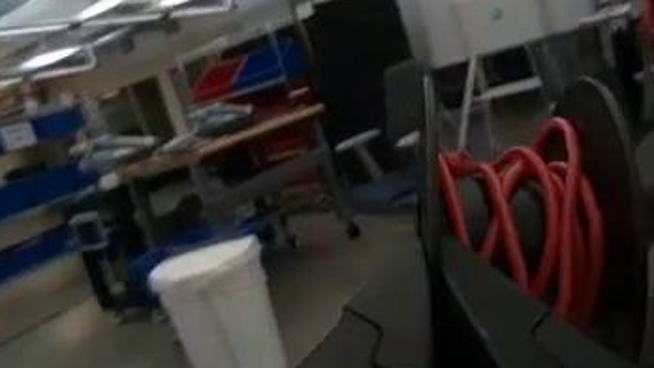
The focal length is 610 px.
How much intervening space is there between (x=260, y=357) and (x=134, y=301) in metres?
1.595

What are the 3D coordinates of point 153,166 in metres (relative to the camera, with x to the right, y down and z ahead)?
(-0.966, -0.105, 3.532)

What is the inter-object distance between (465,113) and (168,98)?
2740 mm

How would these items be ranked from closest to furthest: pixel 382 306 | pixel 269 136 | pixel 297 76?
pixel 382 306 < pixel 269 136 < pixel 297 76

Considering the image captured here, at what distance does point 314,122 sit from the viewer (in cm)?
380.5

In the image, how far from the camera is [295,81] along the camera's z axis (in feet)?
15.488

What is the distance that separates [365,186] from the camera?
3.293m

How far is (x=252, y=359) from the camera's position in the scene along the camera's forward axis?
2578 millimetres

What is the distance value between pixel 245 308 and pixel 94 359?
61.68 inches

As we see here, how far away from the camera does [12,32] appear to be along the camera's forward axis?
5.476 metres

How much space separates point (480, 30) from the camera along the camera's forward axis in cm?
457.3

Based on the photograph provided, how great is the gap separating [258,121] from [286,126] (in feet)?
0.575

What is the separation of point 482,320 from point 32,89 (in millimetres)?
6259

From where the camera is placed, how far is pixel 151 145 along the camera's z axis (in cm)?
378.9

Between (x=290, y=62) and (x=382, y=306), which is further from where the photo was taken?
(x=290, y=62)

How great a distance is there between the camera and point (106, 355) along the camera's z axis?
3.645m

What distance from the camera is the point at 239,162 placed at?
3807 millimetres

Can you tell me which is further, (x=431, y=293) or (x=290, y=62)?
(x=290, y=62)

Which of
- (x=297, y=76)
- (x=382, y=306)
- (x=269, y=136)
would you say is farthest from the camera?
(x=297, y=76)

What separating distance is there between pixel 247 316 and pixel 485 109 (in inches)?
119.14

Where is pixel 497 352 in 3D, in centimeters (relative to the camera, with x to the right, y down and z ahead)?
(1.9, 1.9, 6.7)

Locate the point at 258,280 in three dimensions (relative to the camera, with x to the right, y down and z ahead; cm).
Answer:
(-27.4, 39.6, 256.6)
